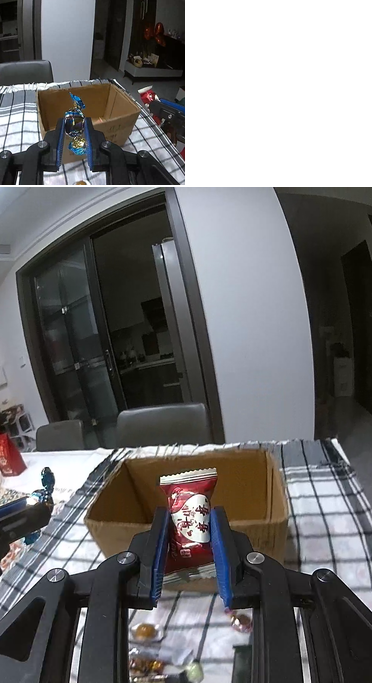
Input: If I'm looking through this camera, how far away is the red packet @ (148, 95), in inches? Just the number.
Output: 6.7
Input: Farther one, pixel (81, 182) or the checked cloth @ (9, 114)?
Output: checked cloth @ (9, 114)
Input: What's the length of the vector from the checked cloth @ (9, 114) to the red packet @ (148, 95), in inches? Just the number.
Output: 18.8
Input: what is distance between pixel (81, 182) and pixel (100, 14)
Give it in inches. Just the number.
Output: 147.1
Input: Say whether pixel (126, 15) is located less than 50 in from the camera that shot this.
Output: no
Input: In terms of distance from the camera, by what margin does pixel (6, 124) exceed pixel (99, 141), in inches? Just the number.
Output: 10.6
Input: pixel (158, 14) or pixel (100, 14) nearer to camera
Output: pixel (158, 14)
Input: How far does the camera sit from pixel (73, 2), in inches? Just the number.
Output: 41.3
